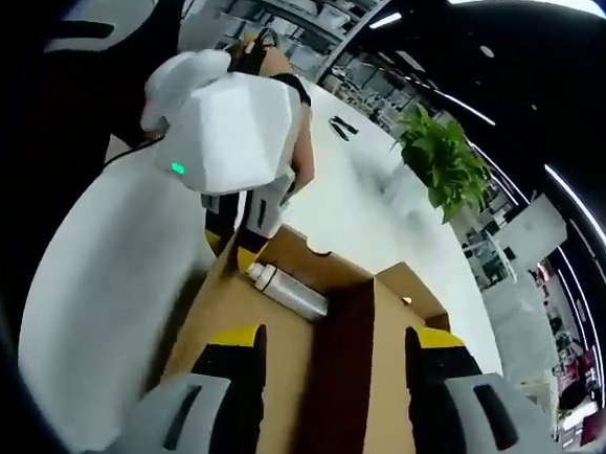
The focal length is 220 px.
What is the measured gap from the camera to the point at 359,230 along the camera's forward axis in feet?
1.499

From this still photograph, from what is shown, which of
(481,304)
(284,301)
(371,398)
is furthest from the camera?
(481,304)

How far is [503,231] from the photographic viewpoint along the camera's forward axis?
3.391m

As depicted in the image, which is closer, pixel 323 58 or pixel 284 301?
pixel 284 301

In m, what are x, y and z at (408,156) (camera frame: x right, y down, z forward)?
(0.297, -0.204, 0.556)

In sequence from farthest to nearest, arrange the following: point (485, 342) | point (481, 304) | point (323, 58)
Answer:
point (323, 58)
point (481, 304)
point (485, 342)

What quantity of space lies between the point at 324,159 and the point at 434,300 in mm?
454

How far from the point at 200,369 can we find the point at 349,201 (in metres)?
0.483

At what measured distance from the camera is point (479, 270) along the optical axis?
8.884 ft

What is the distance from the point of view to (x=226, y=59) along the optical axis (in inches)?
3.20

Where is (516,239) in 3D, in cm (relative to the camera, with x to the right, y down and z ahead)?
(447.9, 23.8, 302.7)

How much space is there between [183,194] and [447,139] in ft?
1.991

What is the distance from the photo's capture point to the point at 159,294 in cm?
19.2

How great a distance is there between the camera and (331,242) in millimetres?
388

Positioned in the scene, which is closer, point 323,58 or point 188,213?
point 188,213

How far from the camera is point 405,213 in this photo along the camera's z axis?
2.143ft

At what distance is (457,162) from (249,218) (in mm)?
559

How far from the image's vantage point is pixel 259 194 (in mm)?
170

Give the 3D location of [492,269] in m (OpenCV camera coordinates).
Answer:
(2.993, 0.678, 2.515)

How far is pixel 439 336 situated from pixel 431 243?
67.8 centimetres

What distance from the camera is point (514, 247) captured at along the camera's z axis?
3025mm

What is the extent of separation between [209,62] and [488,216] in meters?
5.852
